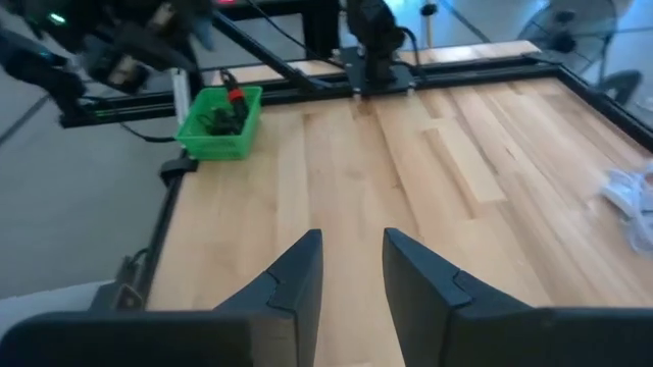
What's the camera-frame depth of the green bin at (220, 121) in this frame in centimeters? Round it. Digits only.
56
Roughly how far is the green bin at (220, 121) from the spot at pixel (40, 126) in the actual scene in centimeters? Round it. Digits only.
247
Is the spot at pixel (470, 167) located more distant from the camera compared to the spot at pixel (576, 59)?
No.
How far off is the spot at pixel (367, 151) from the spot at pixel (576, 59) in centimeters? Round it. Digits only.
225
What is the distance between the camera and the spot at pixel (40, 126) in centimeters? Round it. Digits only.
225
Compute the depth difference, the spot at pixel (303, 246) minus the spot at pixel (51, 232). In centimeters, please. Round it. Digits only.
-146
